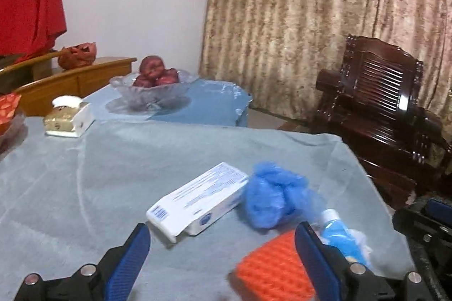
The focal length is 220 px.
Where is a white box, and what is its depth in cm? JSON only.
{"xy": [197, 204], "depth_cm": 24.1}
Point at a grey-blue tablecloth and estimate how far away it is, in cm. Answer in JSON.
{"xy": [43, 194], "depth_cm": 26.1}
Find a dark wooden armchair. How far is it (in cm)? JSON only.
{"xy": [384, 108], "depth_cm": 131.6}
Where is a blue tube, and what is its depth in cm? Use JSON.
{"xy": [341, 237], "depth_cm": 21.2}
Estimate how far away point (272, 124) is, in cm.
192.6
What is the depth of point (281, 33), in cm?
178.0
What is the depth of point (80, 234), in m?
0.220
